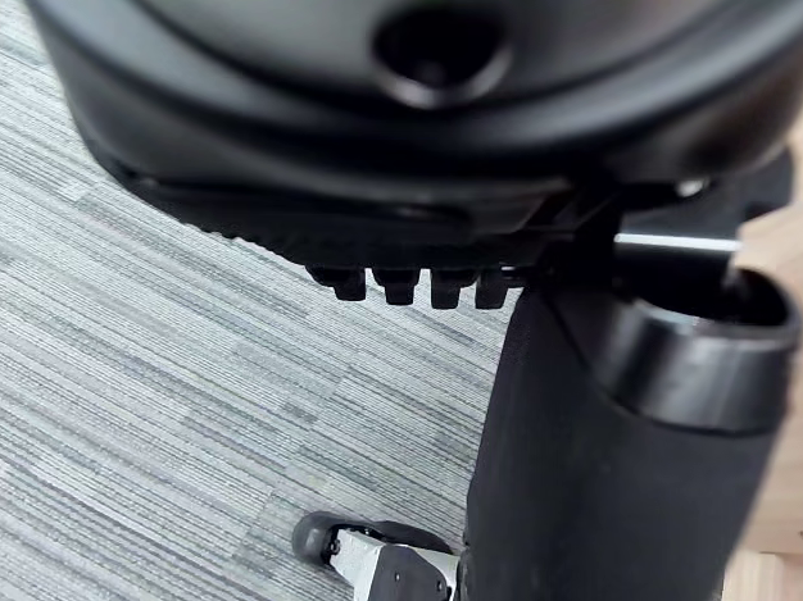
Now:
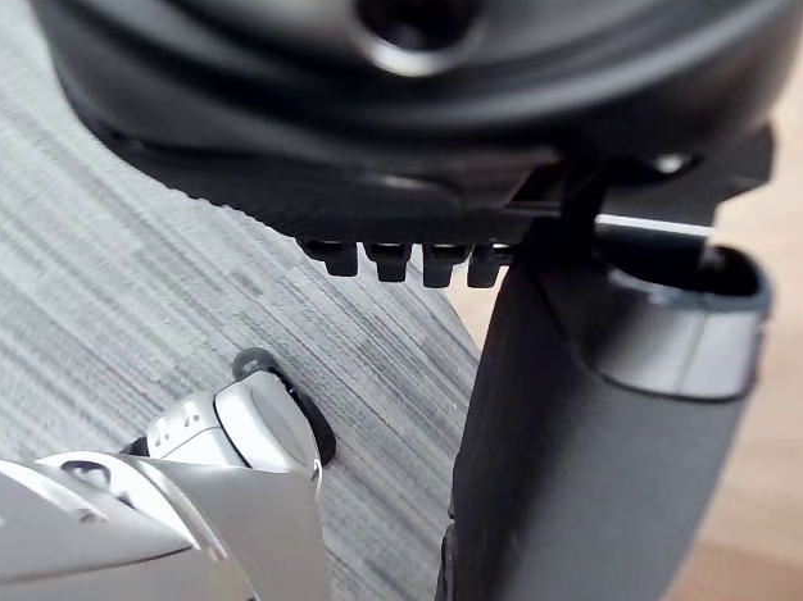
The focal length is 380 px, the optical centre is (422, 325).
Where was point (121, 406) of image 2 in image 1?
[205, 593]
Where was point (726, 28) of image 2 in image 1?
moved
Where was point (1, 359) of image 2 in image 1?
[77, 577]
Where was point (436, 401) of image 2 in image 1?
hidden
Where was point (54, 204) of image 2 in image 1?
[95, 396]
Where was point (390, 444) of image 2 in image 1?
hidden
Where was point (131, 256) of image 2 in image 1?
[180, 425]
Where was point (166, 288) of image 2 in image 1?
[221, 447]
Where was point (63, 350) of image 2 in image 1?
[134, 548]
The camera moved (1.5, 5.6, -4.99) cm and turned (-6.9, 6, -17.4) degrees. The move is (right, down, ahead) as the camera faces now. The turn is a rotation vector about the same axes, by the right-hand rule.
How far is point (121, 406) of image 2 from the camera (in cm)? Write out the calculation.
In image 1: (205, 593)
Lens distortion: small
With the camera's turn undone = (205, 593) rotated by (6.9, -6, 17.4) degrees = (99, 466)
Disparity in y = 466 - 406 = 60 px
Pixels from centre = 466 - 325 = 141 px
Depth = (focal length · move down - pixels from centre · move ahead) / disparity = (380 · 5.6 - 141 · (-4.99)) / 60 = (2128 - (-703.59)) / 60 = 2831.59 / 60 = 47.2 cm
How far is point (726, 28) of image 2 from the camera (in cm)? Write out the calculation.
In image 1: it moved, so can't triangulate
Depth by eye ≈ 3.3 cm
